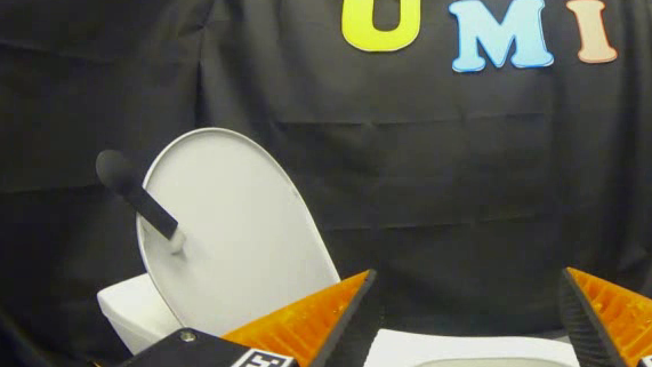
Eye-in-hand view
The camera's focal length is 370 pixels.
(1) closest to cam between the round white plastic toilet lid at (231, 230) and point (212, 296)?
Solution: Point (212, 296).
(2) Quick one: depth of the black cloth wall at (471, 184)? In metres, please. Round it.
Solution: Approximately 1.06 metres.
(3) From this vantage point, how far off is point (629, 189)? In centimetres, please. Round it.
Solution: Approximately 94 centimetres.
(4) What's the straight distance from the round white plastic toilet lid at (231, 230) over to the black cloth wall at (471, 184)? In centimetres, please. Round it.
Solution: Approximately 84 centimetres.
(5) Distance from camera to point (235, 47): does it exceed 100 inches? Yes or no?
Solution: No.
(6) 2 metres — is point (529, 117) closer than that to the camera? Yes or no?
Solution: Yes.
